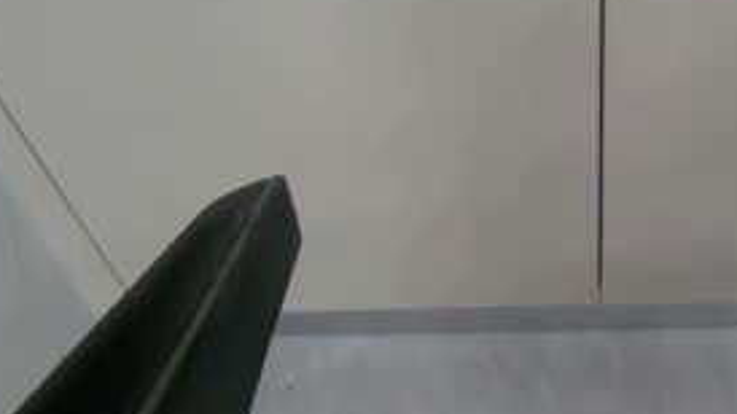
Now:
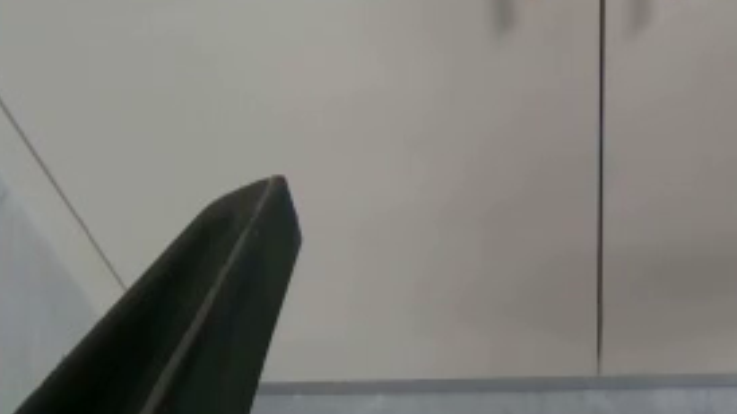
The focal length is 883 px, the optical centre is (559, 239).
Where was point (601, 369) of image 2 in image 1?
[601, 298]
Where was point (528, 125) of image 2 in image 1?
out of view
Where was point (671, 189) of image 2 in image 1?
[681, 65]
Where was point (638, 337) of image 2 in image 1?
[643, 257]
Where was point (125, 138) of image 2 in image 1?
out of view
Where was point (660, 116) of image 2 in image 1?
out of view
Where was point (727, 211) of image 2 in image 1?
out of view
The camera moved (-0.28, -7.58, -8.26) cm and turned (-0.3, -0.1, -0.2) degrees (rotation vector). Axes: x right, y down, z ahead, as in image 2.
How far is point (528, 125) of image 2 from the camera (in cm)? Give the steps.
In image 1: out of view, so can't triangulate
Estimated depth ≈ 57.8 cm
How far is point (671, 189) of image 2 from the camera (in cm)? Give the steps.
In image 1: (681, 65)
Lens distortion: small
Without the rotation = (681, 65) rotated by (0.3, 0.1, 0.2) degrees = (683, 61)
Disparity in y = 61 − 189 = -128 px
Pixels from centre = 61 − 239 = -178 px
Depth = (focal length × move down − pixels from centre × move ahead) / disparity = (883 × (-7.58) − (-178) × (-8.26)) / (-128) = (-6693.14 − 1470.28) / (-128) = -8163.42 / (-128) = 63.8 cm
